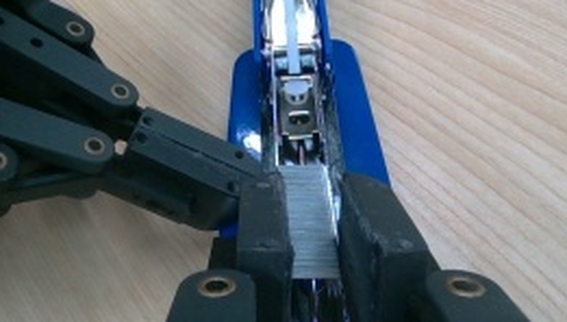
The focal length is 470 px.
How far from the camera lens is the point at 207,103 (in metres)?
0.191

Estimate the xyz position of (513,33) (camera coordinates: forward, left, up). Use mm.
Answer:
(197, -94, 52)

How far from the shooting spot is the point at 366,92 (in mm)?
174

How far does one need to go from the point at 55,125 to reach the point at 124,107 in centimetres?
1.9

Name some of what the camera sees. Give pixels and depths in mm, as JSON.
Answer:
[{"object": "staple strip", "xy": [313, 220], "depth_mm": 97}]

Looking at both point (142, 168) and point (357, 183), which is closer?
point (357, 183)

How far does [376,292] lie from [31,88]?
10.3cm

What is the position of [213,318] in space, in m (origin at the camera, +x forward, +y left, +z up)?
(0.061, 0.009, -0.021)

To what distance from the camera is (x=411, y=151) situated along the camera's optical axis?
0.170 m

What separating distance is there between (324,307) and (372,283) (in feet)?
0.097

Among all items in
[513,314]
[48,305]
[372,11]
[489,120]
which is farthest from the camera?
[372,11]

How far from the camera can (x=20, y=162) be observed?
0.348ft

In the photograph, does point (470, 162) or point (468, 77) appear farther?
point (468, 77)

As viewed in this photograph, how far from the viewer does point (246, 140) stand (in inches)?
6.49

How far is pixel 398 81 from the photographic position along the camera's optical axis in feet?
0.618

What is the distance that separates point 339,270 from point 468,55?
0.136 meters

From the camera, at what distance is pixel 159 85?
0.200 metres

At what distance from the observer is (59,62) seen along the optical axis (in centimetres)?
12.1
